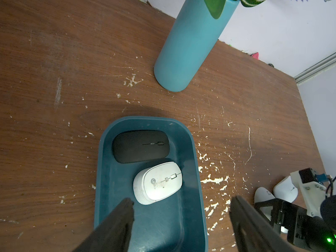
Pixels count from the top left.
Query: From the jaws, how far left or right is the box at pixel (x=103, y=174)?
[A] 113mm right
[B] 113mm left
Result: [B] 113mm left
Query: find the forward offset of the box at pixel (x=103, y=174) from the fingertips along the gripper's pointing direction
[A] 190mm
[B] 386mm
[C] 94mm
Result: [C] 94mm
